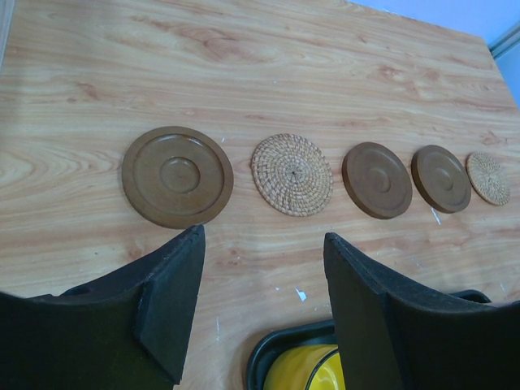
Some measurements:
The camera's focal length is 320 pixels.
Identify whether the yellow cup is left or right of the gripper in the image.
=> Right.
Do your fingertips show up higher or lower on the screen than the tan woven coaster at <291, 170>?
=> Lower.
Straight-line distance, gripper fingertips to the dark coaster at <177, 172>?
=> 198 millimeters.
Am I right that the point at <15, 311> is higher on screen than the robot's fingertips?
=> No.
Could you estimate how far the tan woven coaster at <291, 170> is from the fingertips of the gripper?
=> 235 millimeters.
